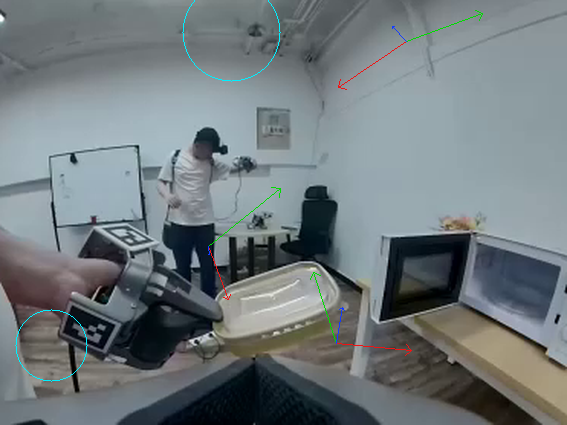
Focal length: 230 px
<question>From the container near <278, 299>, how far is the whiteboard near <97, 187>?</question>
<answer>9.4 feet</answer>
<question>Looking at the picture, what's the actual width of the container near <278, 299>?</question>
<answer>0.5 feet</answer>
